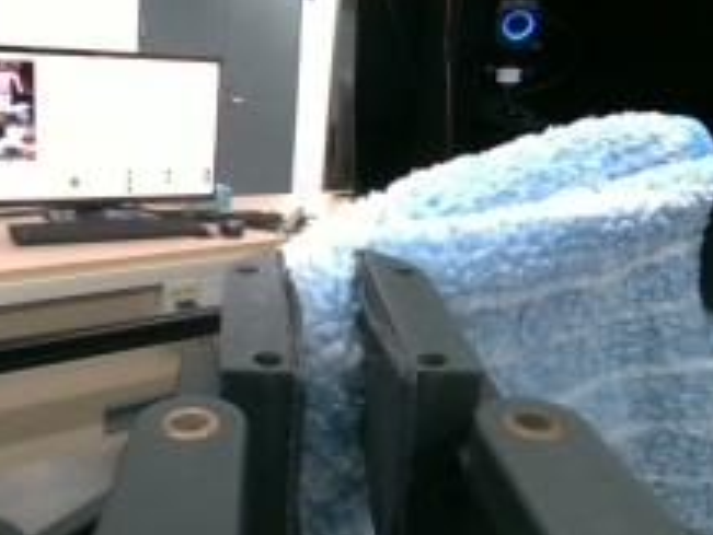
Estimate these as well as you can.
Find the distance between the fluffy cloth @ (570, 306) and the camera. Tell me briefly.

Roughly 15.4 cm.

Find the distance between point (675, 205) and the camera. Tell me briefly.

Roughly 16.1 cm.

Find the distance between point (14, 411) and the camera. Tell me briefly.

Roughly 130.8 cm.

